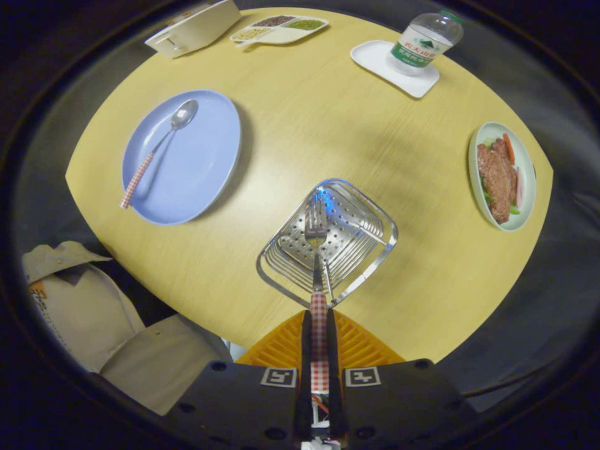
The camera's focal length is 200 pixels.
Prompt: the point at (387, 130) further from lens than the point at (272, 320)
Response: nope

Prompt: What is the true 3D distance from the point at (277, 114) to the blue plate @ (211, 162)?
Response: Straight line: 11.4 cm.

Prompt: In this picture, how far from the camera is the round wooden table @ (305, 106)?
Response: It's about 23.3 cm away.

Prompt: Distance between the round wooden table @ (305, 106) and the point at (449, 102) please
Response: 23.4 cm

Prompt: Under 43 cm from the camera, the blue plate @ (211, 162)?
Response: yep

